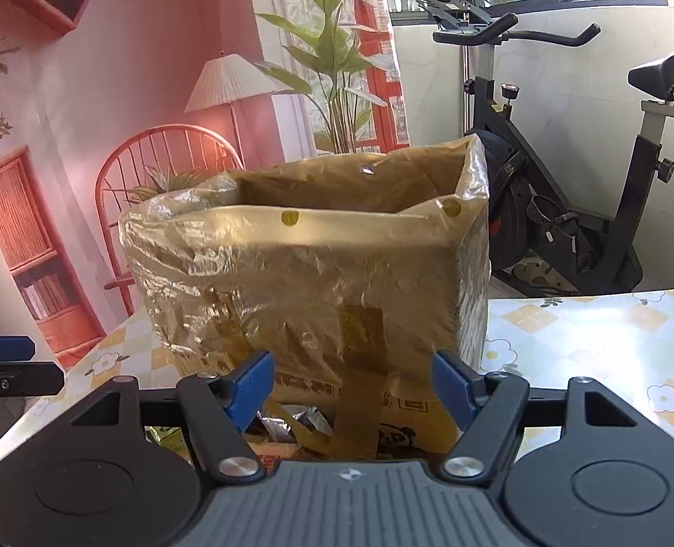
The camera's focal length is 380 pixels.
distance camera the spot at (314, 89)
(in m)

0.933 m from the camera.

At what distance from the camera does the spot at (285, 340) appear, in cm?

Estimated at 25.9 cm.

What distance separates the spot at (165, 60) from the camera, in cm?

75.8 cm, roughly.

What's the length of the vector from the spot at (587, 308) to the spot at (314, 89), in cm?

~83.5 cm

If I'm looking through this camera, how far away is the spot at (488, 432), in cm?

That's 6.6 cm.

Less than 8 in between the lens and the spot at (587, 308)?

No

